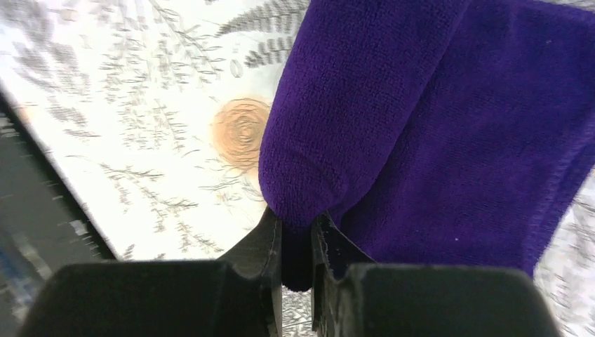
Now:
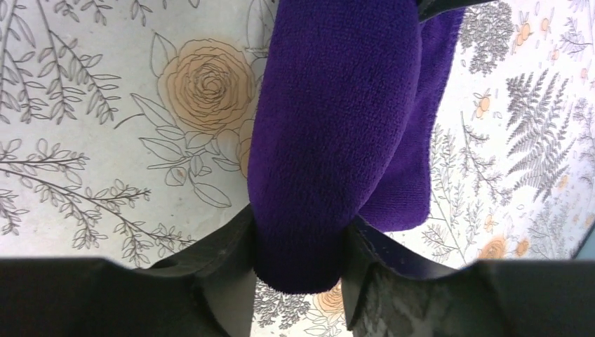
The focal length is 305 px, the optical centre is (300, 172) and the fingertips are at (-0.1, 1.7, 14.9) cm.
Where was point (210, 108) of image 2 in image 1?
[243, 149]
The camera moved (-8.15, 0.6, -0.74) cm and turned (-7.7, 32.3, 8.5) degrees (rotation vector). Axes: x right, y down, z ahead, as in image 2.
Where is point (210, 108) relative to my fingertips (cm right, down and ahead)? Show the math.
In image 1: (243, 149)
Lens distortion: small
With the camera's turn undone = (243, 149) rotated by (7.7, -32.3, -8.5) degrees = (5, 119)
Parallax in x = 5 − 210 = -205 px
Pixels from centre = 5 − 300 = -295 px
Depth = (focal length × move right − pixels from centre × move ahead) ÷ parallax = (305 × (-8.15) − (-295) × (-0.74)) ÷ (-205) = (-2485.75 − 218.3) ÷ (-205) = -2704.05 ÷ (-205) = 13.2 cm
Right of the camera = (x − centre x) × depth ÷ focal length = (210 − 300) × 13.2 ÷ 305 = -3.9 cm
Down from the camera = (y − centre y) × depth ÷ focal length = (108 − 172) × 13.2 ÷ 305 = -2.8 cm
Offset = (right, down, depth) − fingertips = (-3.9, -2.8, 13.2) − (-0.1, 1.7, 14.9) = (-3.8, -4.5, -1.7) cm
Would closing now pinch that exact spot? no
